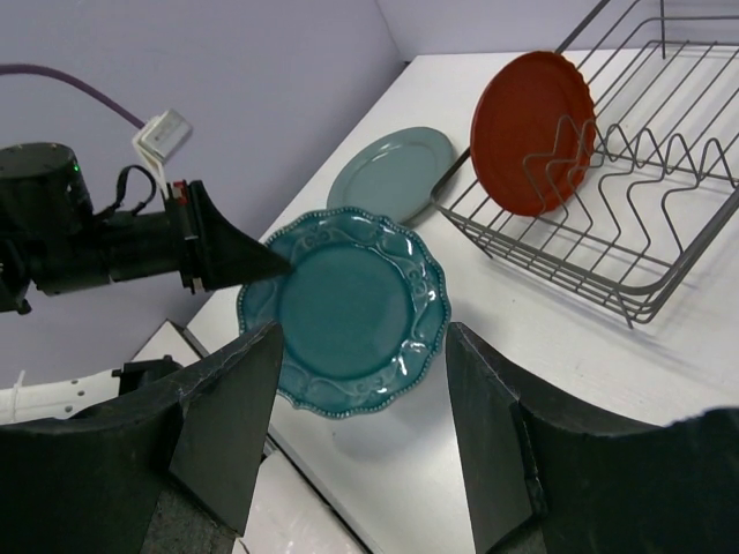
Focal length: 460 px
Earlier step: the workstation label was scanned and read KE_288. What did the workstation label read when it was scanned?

KE_288

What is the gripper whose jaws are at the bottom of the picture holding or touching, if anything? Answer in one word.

Plate

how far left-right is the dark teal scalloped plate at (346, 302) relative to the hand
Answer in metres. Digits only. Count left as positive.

+0.028

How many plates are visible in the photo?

There are three plates visible.

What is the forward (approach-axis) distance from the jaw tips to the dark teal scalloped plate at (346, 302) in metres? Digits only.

0.187

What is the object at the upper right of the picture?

A metal wire dish rack

